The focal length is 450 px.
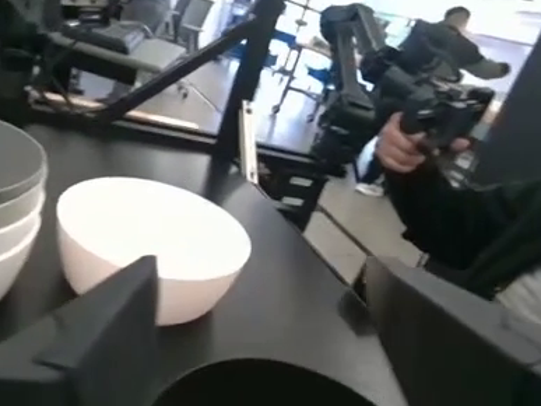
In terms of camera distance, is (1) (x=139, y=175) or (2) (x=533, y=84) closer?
(1) (x=139, y=175)

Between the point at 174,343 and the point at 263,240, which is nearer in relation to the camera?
the point at 174,343

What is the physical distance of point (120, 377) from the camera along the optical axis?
7.6 cm

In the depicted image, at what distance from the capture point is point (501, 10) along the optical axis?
3804 millimetres

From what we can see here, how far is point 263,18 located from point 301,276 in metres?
0.43

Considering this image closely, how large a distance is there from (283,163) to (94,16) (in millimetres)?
460

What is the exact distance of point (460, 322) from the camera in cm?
7.3

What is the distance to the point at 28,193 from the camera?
260 mm

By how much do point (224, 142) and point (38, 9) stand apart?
0.42 metres

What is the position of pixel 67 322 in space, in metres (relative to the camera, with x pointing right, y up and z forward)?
(-0.032, -0.019, 0.068)

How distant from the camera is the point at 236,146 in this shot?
78.3 centimetres

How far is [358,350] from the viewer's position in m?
0.41

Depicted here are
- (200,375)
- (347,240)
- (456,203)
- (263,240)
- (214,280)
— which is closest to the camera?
(200,375)

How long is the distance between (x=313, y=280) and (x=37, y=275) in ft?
0.90

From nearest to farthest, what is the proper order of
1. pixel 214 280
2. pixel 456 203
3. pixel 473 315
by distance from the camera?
pixel 473 315, pixel 214 280, pixel 456 203

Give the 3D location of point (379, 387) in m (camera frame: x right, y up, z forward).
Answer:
(0.086, -0.146, 0.371)

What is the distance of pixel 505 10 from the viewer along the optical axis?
12.461 ft

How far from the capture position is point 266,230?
56.2cm

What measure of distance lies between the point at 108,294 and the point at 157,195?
348 mm

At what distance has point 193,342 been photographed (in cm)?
33.6

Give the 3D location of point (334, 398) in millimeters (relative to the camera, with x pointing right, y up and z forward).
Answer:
(36, -112, 266)

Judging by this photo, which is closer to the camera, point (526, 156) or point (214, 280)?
point (214, 280)

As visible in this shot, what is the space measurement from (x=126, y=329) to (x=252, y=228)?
474mm
